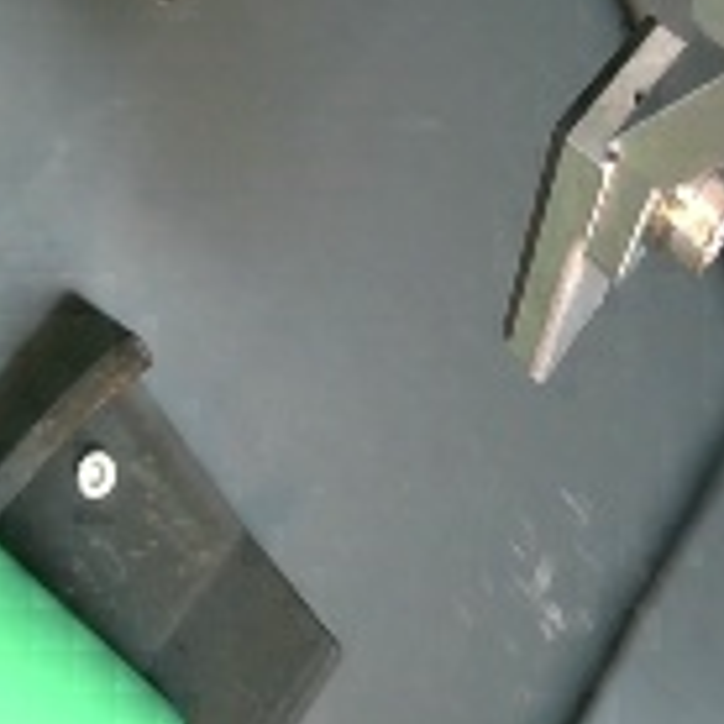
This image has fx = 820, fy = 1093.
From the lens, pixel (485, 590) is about 314 mm away.
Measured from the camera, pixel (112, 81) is 226 mm away.
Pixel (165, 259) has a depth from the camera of 240 mm.
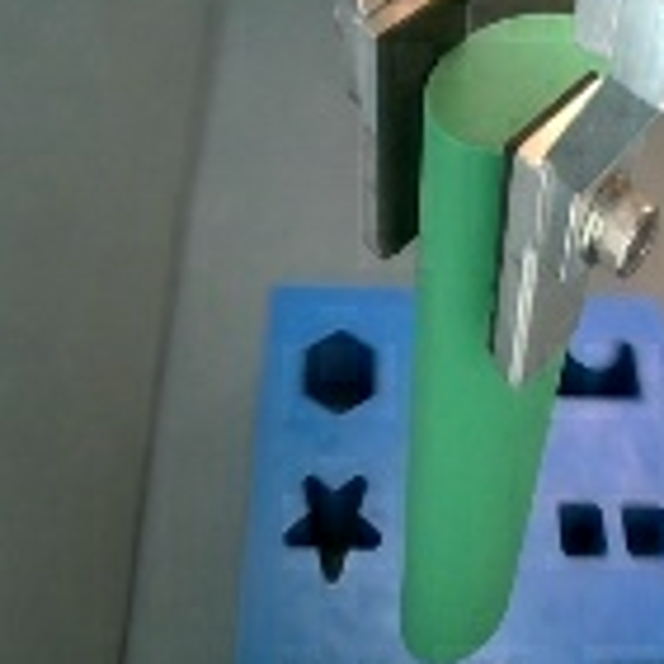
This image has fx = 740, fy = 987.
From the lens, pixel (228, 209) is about 533 mm away.
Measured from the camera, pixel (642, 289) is 487 mm away.
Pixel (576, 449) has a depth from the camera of 369 mm.
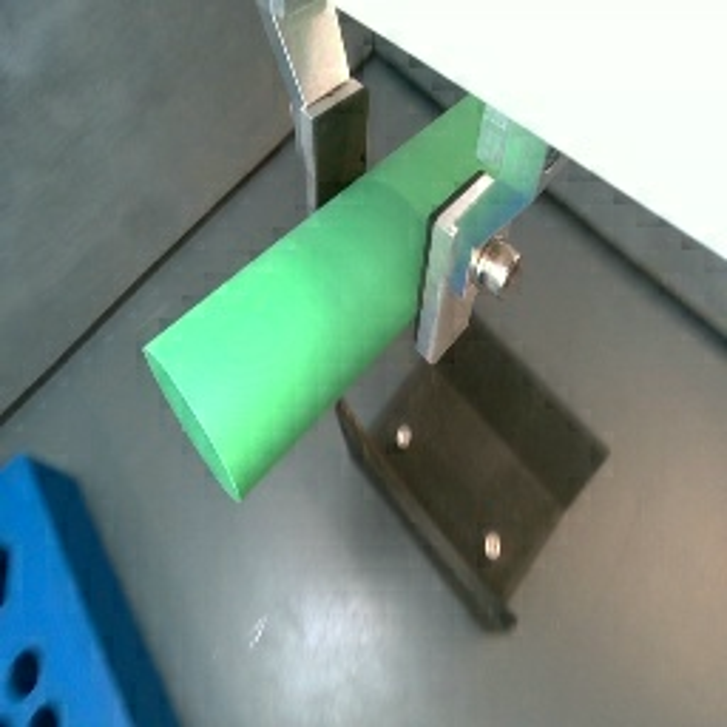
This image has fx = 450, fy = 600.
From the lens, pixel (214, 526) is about 306 mm away.
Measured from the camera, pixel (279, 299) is 113 mm away.
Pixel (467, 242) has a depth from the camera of 111 mm.
